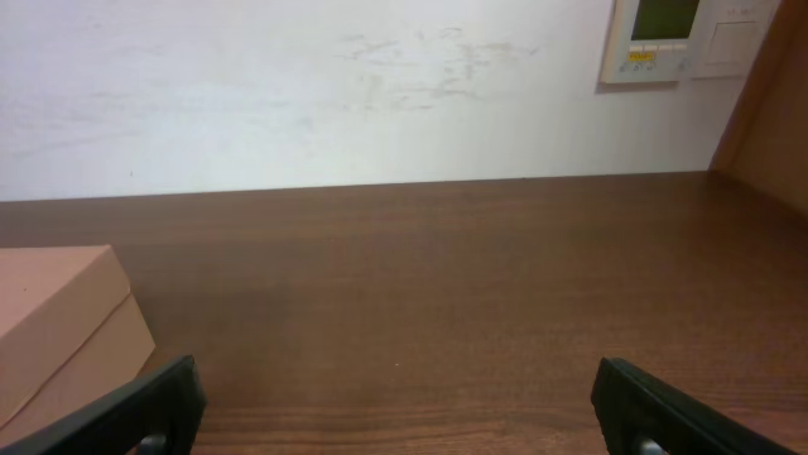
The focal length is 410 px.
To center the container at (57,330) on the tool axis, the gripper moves 20.3 cm to the left and 8.4 cm down.
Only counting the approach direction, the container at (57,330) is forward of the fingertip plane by 11.9 cm.
